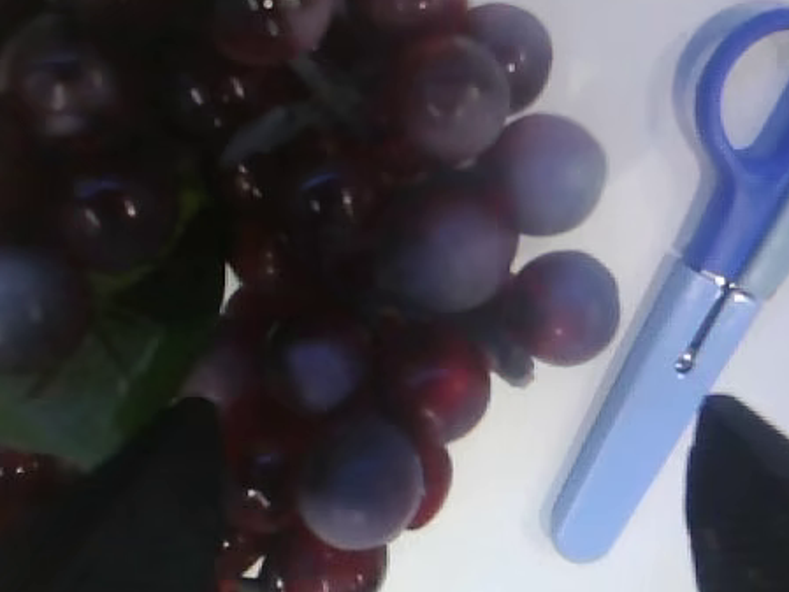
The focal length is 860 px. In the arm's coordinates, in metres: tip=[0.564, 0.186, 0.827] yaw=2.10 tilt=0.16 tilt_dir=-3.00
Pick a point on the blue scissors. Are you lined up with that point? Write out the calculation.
Blue scissors: at (740, 257)
Where the gripper would land: (450, 417)
Gap right in the image ≈ 0.061 m
Gap up in the image ≈ 0.014 m
Image right, in the arm's axes = (cos(yaw), sin(yaw)) = (cos(2.10), sin(2.10)) = (-0.505, 0.863)
Image up, in the arm's axes = (-sin(yaw), cos(yaw)) = (-0.863, -0.505)
Move = gap right * image right + gap up * image up = 0.061 * (-0.505, 0.863) + 0.014 * (-0.863, -0.505) = (-0.043, 0.046) m
New position = tip + move = (0.564, 0.186) + (-0.043, 0.046) = (0.521, 0.232) m
Distance to move = sqrt((-0.043)^2 + 0.046^2) = 0.063 m
Lined up (within 0.02 m)? 0.063 >= 0.02, so no
